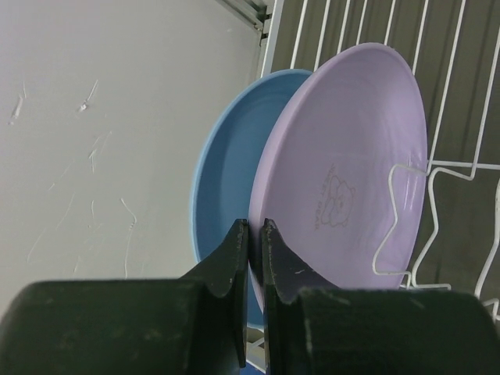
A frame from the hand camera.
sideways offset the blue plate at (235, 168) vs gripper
1.4 centimetres to the left
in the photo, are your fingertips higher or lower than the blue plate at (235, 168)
Lower
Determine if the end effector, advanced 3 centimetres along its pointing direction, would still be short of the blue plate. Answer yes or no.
Yes
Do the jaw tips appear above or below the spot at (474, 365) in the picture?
Above
